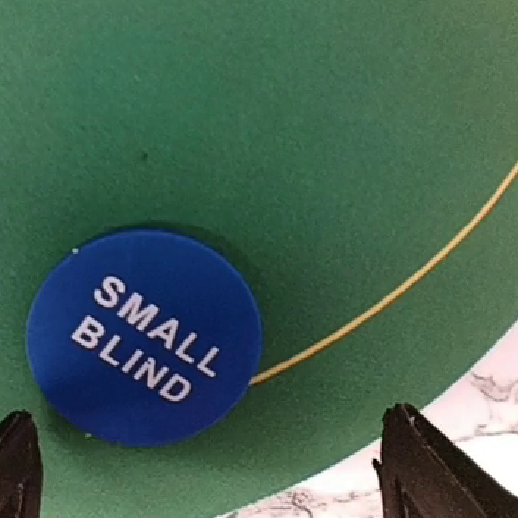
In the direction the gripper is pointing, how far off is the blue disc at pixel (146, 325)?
14 millimetres.
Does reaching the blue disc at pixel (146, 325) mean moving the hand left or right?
Left.
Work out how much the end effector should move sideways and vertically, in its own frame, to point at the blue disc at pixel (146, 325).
Left: 13 millimetres, then up: 20 millimetres.
